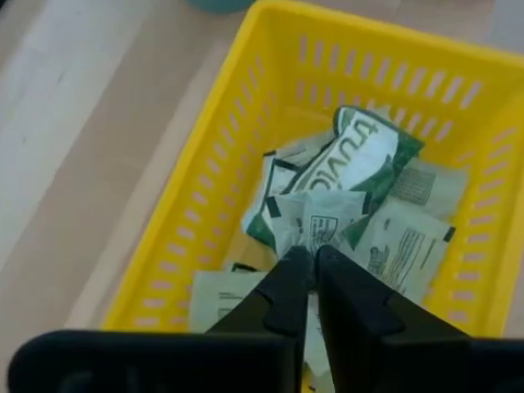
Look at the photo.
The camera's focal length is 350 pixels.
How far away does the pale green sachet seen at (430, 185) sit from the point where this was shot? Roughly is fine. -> 15 cm
